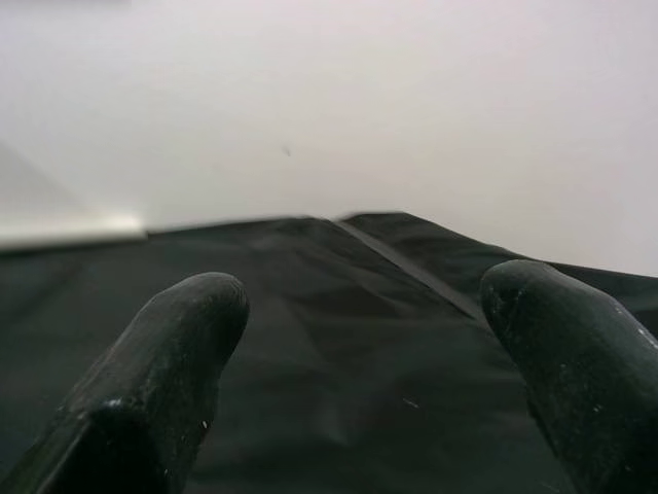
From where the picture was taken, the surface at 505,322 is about 3.6 inches away.
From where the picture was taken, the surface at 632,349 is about 2.5 inches away.
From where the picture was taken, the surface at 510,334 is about 3.5 inches away.
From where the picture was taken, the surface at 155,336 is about 2.6 inches away.
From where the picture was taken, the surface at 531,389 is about 3.3 inches away.
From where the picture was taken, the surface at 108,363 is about 2.4 inches away.
